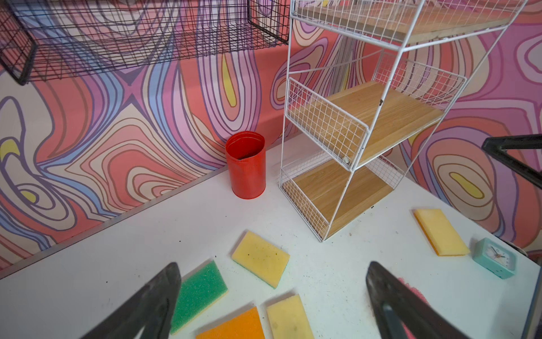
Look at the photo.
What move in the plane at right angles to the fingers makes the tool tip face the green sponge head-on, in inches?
Left: 5.4 in, down: 11.6 in

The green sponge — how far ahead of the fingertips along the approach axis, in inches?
About 7.2 in

